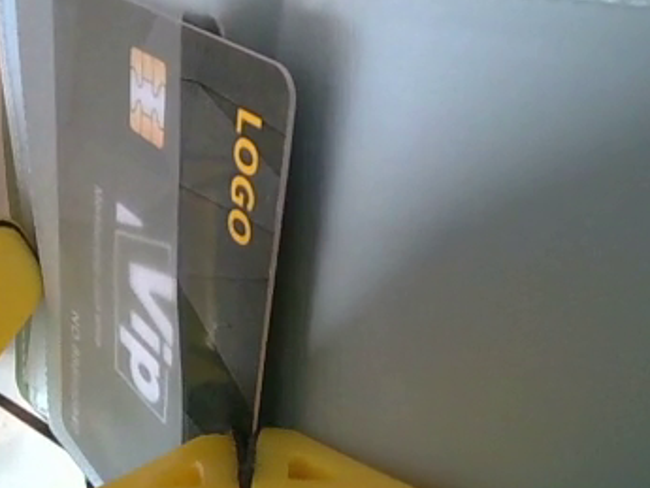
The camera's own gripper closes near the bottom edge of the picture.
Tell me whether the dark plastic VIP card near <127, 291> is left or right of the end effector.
left
